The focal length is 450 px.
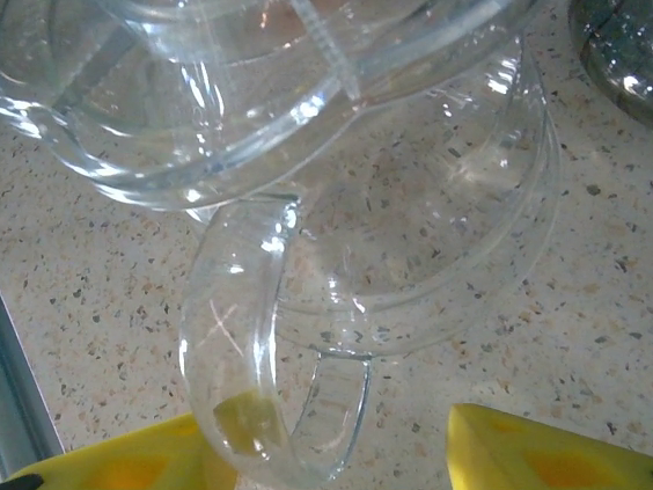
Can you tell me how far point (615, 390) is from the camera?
0.113 metres

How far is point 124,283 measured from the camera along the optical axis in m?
0.179

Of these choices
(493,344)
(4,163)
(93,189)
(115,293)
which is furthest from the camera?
(4,163)

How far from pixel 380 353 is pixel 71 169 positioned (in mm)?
172

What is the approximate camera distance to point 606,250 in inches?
4.97

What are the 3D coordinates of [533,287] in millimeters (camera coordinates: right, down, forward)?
(60, 12, 129)

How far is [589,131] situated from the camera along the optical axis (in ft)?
0.461

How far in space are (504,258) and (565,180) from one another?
31 mm

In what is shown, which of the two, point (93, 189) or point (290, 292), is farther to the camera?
point (93, 189)

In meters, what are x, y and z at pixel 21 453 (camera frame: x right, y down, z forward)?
(-0.113, 0.078, 0.166)

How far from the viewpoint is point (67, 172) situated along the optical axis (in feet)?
0.705

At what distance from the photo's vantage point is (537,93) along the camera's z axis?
151 mm

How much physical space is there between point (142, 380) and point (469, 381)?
11.1 cm

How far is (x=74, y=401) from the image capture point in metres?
0.166

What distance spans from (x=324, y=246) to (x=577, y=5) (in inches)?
4.14

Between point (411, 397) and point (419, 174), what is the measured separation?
0.074 meters

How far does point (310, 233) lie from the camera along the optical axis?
0.160m

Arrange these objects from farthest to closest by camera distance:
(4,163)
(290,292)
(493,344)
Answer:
1. (4,163)
2. (290,292)
3. (493,344)

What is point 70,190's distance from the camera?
21.0 centimetres

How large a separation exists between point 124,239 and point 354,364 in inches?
4.39

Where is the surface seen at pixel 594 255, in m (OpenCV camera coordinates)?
(0.076, 0.003, 0.127)

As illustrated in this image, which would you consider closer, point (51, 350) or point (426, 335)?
point (426, 335)

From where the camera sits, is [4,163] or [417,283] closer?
[417,283]
